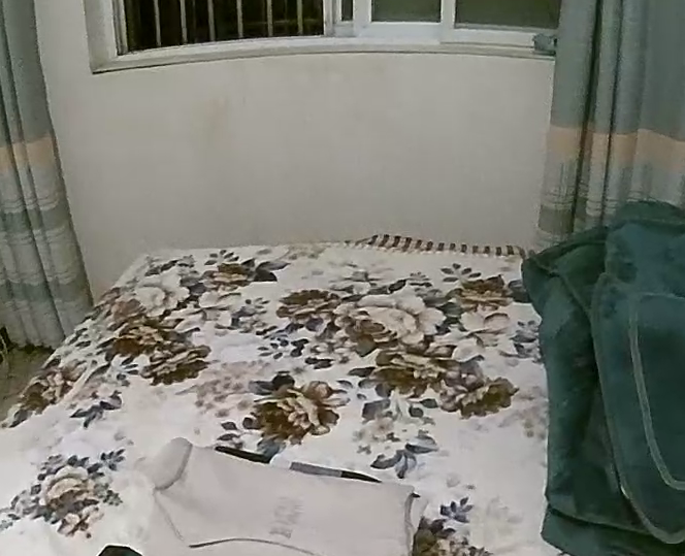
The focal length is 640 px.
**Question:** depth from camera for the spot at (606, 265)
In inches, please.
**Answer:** 41.8 in.

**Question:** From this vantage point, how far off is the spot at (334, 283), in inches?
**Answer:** Close to 58.9 in.

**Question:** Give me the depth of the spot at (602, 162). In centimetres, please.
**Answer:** It's about 154.3 cm away.

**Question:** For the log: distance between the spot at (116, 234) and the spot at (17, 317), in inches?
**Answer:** roughly 21.0 in

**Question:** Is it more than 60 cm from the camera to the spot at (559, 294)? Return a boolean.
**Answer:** true

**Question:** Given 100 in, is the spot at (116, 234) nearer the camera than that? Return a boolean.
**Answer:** true

